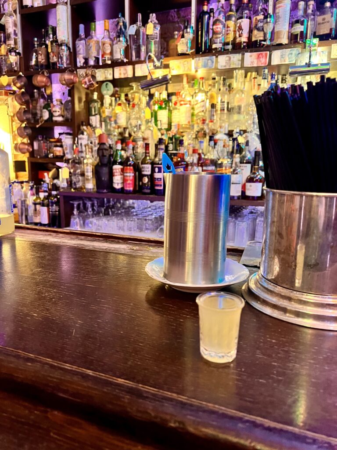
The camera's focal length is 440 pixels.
teleop here, will the stainless steel ice bucket at column 195, row 227 fit between the pads at 100 millimeters open? Reply YES or NO. -> YES
Measure the width of the shot glass at column 219, row 325 from the image. [millimeters] -> 44 millimeters
Longest side of the shot glass at column 219, row 325 — how long, in millimeters? -> 79 millimeters
what length is the stainless steel ice bucket at column 195, row 227
[millimeters] -> 145 millimeters
How long is the white saucer in actual size, in millimeters? -> 140 millimeters
In this picture, how far from the camera is the white saucer, in millimeters? -> 617 millimeters
